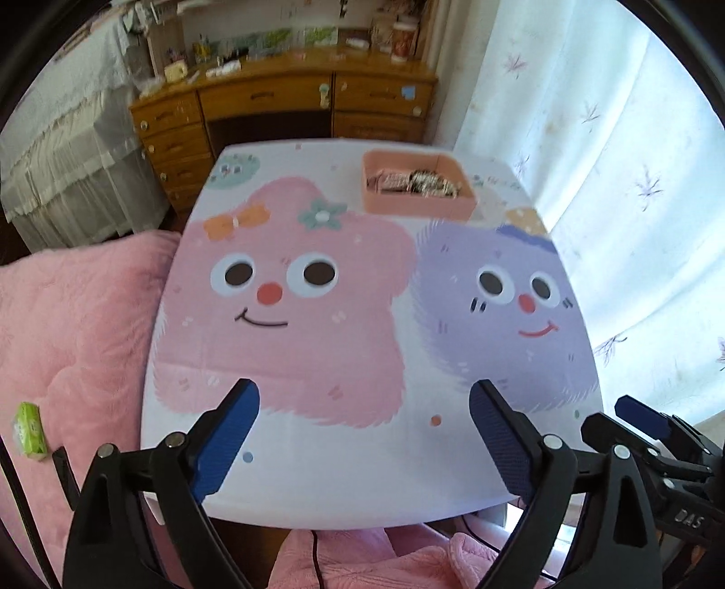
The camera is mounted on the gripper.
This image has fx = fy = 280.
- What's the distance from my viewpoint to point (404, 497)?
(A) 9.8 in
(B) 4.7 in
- A
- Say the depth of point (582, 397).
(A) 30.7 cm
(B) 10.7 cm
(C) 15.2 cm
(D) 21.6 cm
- A
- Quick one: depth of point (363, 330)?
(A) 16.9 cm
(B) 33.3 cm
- B
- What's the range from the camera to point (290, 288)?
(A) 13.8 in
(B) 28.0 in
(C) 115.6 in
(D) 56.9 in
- A
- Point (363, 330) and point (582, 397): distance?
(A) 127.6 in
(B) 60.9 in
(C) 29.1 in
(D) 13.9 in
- D
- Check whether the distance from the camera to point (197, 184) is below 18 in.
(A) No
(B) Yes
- A
